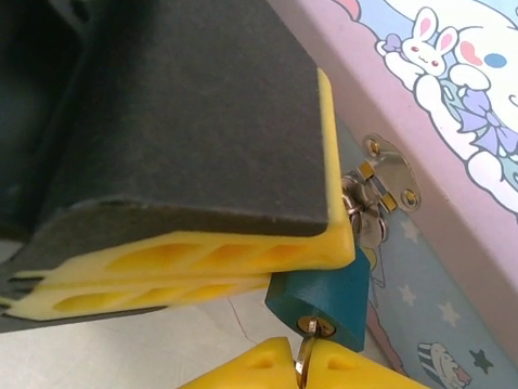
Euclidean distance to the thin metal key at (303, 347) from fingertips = 0.8 cm
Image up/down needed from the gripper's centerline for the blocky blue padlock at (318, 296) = up
